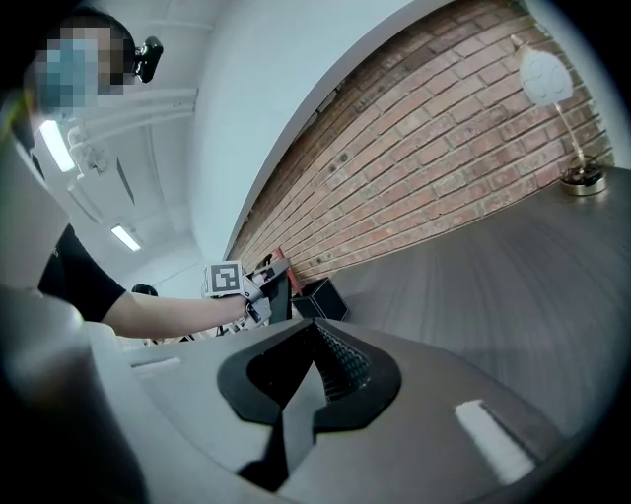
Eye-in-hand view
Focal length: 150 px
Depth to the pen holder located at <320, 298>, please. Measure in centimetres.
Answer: About 34.6 centimetres from the camera.
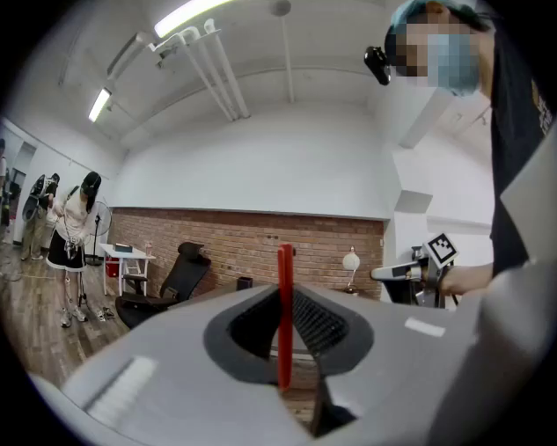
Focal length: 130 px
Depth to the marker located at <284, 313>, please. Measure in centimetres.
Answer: About 10.3 centimetres from the camera.
